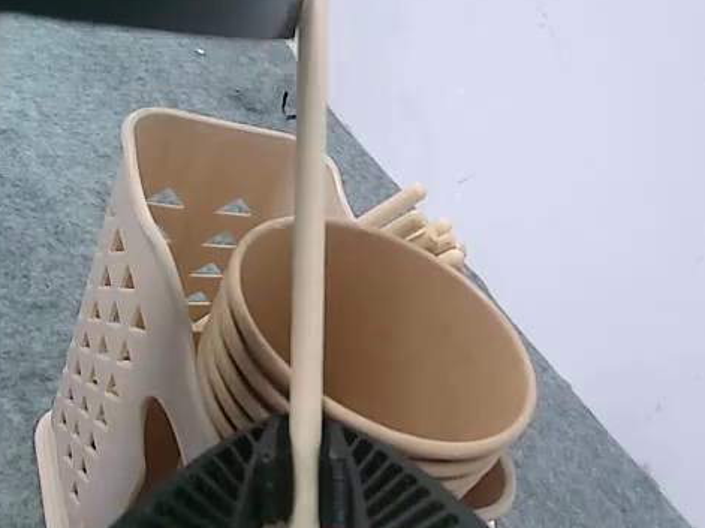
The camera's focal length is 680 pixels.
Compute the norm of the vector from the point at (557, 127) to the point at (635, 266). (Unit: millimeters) About 147mm.
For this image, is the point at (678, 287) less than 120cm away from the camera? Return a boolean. True
